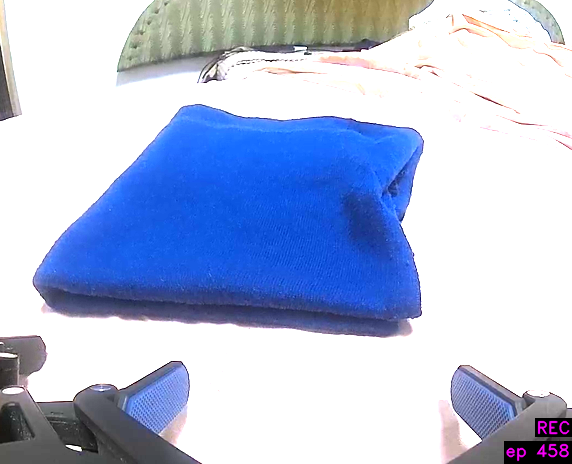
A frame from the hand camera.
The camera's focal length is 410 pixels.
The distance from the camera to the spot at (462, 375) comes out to 0.114 m.
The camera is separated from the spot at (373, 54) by 0.694 m.
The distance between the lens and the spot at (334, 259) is 0.208 m.
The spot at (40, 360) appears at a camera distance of 0.171 m.
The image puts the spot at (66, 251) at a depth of 0.218 m.
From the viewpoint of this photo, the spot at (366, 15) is 1.472 m away.
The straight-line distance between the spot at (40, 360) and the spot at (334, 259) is 0.162 m.
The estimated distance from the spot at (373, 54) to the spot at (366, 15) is 0.968 m.
